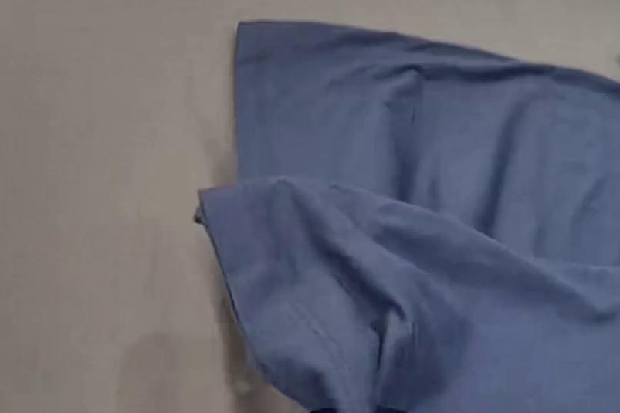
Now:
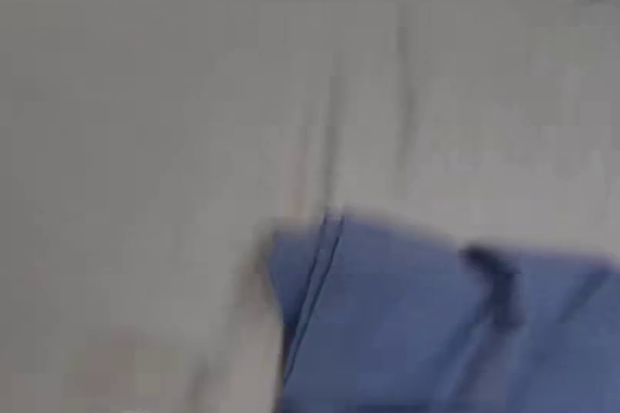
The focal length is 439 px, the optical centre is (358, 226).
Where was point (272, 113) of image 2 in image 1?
[155, 270]
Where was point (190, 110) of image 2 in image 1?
[68, 292]
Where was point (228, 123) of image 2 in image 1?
[110, 299]
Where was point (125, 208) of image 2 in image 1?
out of view
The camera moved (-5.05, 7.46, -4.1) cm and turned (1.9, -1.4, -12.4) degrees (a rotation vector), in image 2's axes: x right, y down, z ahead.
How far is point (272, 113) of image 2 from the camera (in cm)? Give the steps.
Same point in image 1: (155, 270)
Lens distortion: too large to triangulate
Estimated depth ≈ 25.1 cm
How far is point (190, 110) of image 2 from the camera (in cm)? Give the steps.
Same point in image 1: (68, 292)
Lens distortion: too large to triangulate
Estimated depth ≈ 23.4 cm
